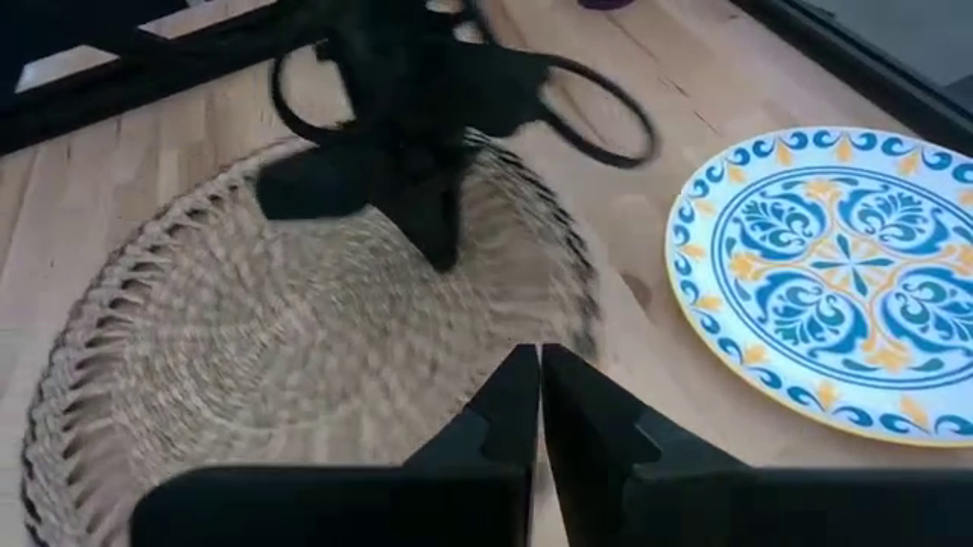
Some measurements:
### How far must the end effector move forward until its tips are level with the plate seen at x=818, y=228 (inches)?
7.8 in

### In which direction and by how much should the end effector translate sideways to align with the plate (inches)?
7.5 in right

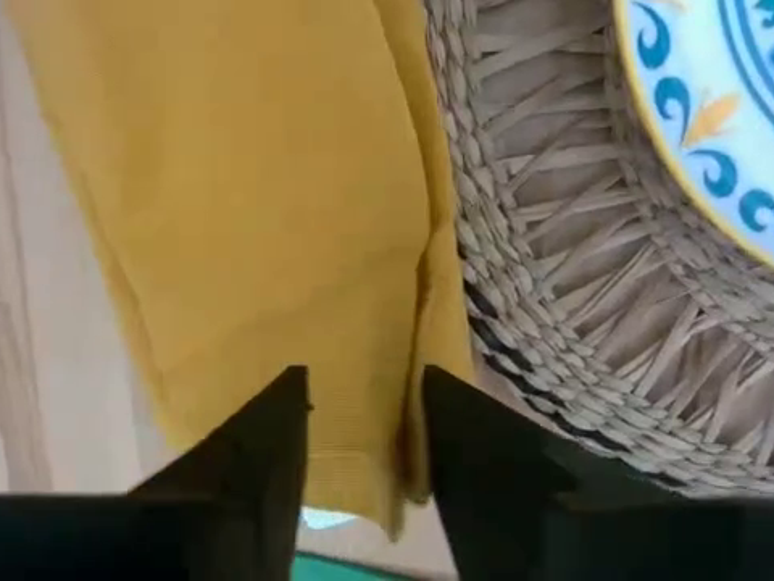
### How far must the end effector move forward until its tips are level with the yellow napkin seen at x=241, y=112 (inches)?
2.4 in

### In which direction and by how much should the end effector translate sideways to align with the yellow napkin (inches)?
1.2 in left

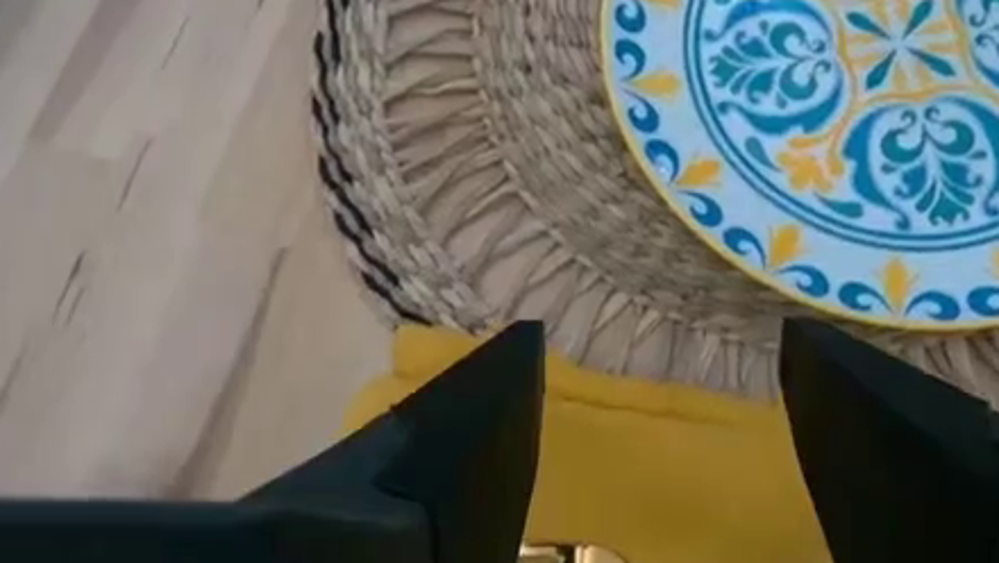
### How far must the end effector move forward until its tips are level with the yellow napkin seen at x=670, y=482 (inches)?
3.3 in

